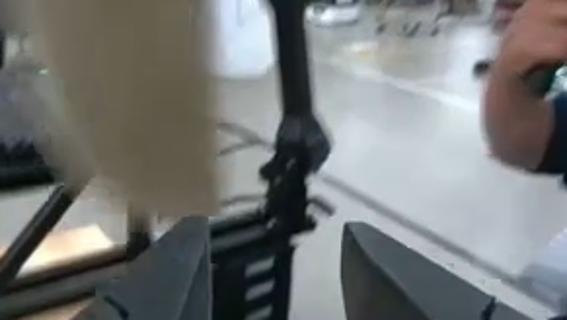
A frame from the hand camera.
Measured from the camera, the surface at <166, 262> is 3 in away.
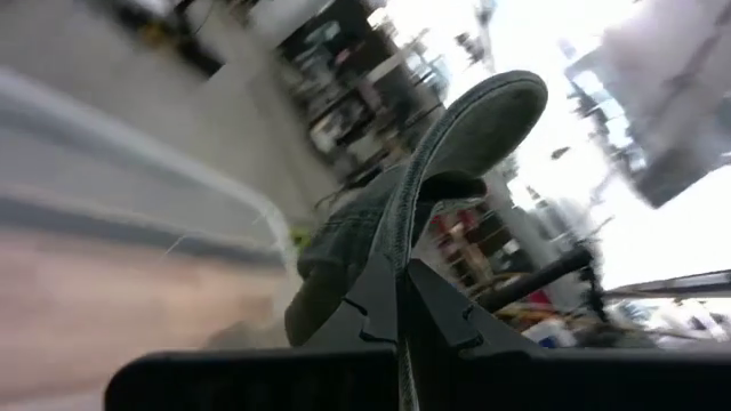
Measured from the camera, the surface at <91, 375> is 11 in away.
